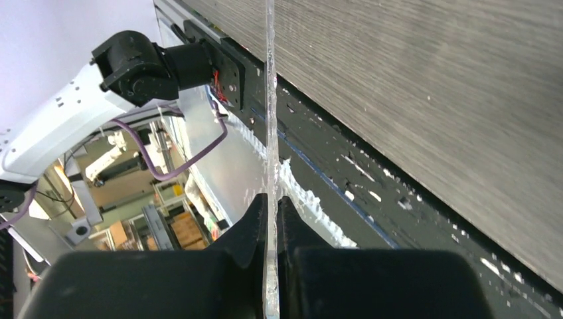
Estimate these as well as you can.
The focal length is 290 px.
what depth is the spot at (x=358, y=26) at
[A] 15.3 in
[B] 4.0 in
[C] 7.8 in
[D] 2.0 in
[C]
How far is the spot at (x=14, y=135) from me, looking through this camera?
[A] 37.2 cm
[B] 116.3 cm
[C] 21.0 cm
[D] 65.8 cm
[A]
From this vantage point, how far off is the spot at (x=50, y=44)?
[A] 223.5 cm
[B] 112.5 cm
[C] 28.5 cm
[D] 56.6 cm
[D]
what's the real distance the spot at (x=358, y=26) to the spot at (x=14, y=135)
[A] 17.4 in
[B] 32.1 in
[A]
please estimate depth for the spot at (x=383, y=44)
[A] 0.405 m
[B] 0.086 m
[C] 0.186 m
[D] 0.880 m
[C]
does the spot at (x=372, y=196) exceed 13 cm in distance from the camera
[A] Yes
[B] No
[A]
